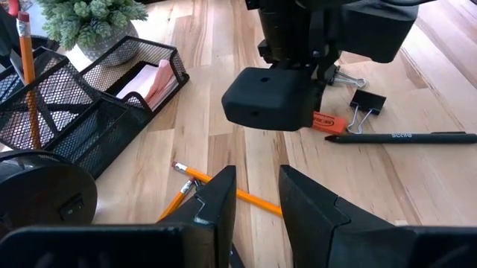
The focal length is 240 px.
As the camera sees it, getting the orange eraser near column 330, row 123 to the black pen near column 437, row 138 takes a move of 10 centimetres right, 2 centimetres down and 2 centimetres back.
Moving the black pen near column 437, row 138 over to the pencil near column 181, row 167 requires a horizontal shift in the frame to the left.
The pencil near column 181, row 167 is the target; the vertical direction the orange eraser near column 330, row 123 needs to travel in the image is down.
